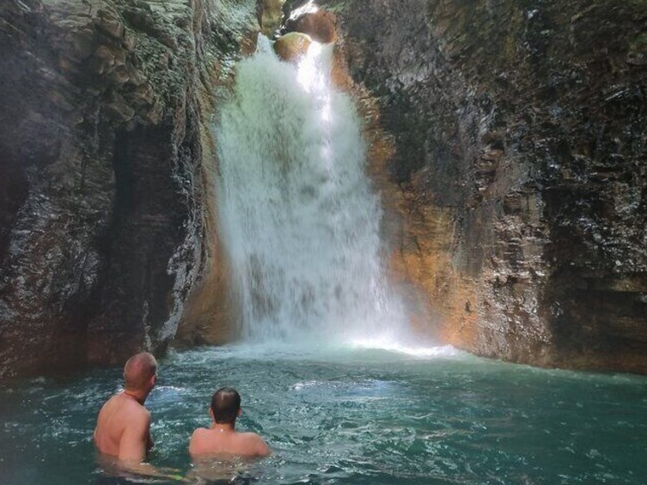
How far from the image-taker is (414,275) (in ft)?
40.5

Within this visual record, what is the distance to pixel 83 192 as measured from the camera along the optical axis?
332 inches

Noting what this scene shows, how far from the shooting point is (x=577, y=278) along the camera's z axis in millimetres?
8504

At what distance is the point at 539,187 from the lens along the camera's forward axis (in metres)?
8.91

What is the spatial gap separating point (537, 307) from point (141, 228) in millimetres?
7372

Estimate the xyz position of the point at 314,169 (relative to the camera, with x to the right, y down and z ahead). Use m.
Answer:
(-0.27, -2.10, 14.39)

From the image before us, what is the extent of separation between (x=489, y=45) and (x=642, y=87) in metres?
3.37

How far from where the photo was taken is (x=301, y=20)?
60.6 ft

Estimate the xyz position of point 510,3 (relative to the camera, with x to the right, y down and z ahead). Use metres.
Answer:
(3.66, -4.66, 9.73)

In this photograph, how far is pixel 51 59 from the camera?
7769 millimetres

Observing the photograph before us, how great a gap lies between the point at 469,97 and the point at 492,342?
523 cm

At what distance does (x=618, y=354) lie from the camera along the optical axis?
330 inches

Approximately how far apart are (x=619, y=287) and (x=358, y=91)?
31.3ft

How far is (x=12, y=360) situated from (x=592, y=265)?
30.1ft

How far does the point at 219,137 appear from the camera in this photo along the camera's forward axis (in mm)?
13492

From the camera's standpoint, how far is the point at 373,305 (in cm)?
1298

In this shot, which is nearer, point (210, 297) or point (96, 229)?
point (96, 229)

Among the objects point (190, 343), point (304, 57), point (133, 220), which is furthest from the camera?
point (304, 57)

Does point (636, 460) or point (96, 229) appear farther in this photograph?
point (96, 229)

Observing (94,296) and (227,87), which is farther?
(227,87)

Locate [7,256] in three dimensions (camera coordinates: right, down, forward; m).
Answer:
(-4.60, 0.20, 7.27)

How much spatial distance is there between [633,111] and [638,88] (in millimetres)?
337

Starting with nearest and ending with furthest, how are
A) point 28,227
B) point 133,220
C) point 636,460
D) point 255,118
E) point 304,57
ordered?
point 636,460, point 28,227, point 133,220, point 255,118, point 304,57
